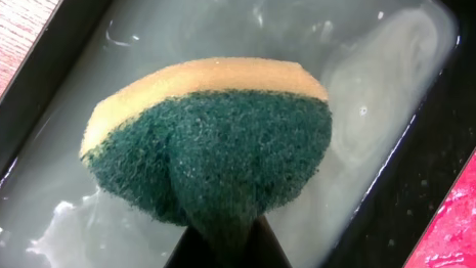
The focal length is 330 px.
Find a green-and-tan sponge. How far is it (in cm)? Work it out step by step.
Location: (206, 140)
Edges: (131, 84), (301, 188)
Size in the image = √((301 − 131)² + (188 − 84)²) = 199 px
Actual size ≈ 4.7 cm
Distance from the camera = focal length × actual size ÷ size in the image = 330 × 4.7 ÷ 199 = 7.8 cm
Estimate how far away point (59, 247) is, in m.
0.158
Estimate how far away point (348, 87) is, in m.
0.183
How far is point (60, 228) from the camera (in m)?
0.157
